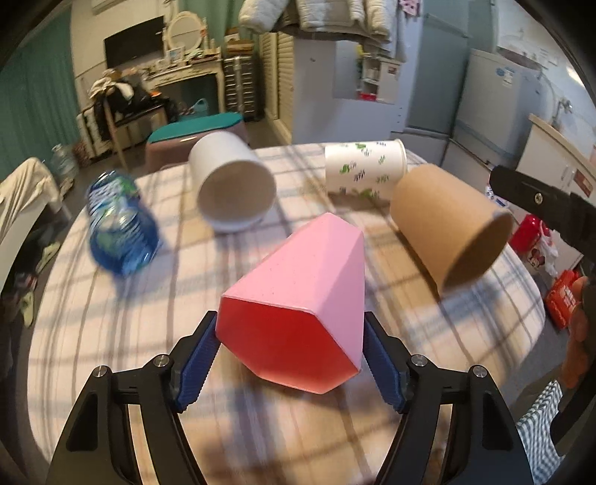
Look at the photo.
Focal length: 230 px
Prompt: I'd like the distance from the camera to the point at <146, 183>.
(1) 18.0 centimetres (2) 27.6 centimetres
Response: 2

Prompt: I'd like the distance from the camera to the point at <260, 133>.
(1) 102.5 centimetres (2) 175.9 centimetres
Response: 2

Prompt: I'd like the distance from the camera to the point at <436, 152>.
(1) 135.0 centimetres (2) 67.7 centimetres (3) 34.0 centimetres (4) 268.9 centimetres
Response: 1

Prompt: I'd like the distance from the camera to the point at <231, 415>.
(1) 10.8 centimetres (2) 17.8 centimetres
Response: 1

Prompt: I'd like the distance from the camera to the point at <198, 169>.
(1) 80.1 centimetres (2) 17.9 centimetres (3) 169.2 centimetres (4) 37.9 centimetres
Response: 2

